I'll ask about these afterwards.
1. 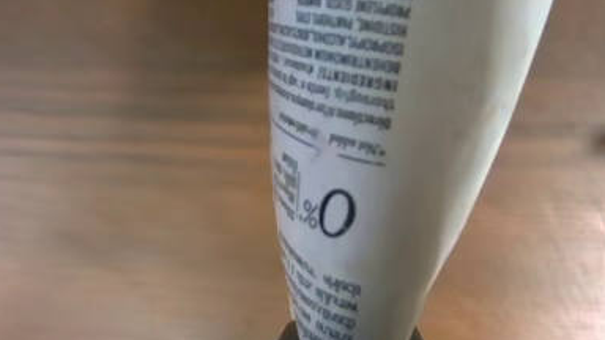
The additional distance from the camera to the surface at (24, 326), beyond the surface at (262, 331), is 2.1 inches.
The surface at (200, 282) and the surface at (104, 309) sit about 2.5 inches from each other.
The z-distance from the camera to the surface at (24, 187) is 9.0 inches.
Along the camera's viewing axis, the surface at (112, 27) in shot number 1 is 6.8 inches out.
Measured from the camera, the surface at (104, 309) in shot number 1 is 10.3 inches away.
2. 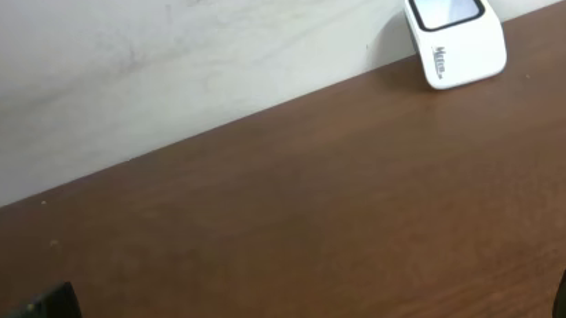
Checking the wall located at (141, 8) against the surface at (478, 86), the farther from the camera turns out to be the wall located at (141, 8).
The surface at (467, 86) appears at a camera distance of 19.4 inches.
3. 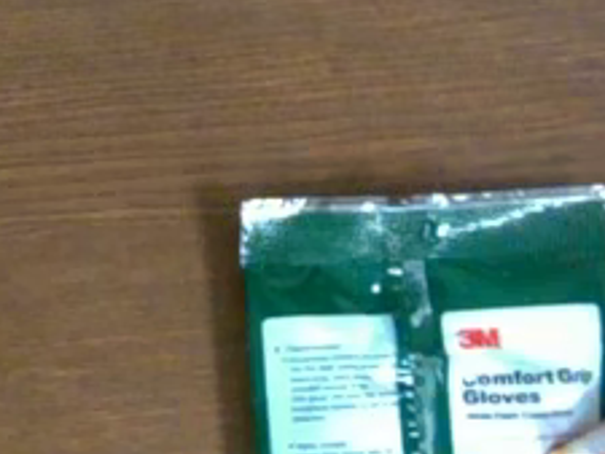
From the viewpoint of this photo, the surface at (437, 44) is 14.9 inches away.
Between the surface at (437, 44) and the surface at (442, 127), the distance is 1.4 inches.
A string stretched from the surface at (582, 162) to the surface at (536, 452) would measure 4.6 inches.
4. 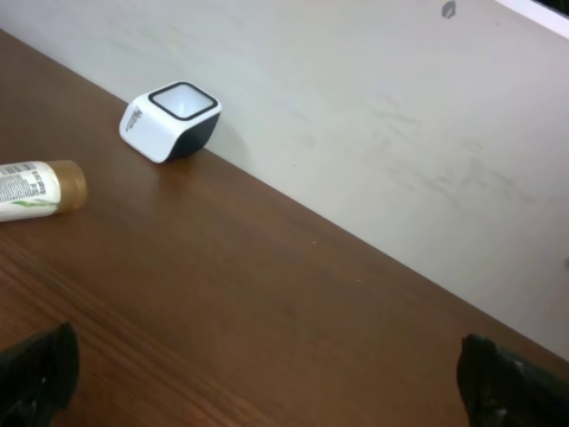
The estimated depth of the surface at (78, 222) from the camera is 13.9 inches.
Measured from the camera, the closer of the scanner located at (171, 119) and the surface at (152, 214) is the surface at (152, 214).
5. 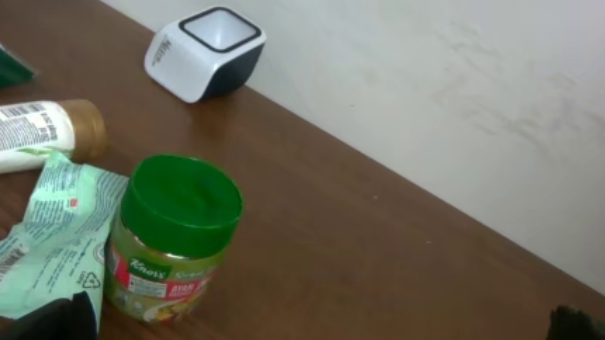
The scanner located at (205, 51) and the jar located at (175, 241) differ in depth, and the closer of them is the jar.
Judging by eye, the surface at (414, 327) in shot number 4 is 19.6 inches from the camera.
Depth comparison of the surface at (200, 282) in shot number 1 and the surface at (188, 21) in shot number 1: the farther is the surface at (200, 282) in shot number 1.
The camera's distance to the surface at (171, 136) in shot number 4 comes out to 19.7 inches.
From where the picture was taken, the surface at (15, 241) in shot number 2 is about 22.5 inches away.
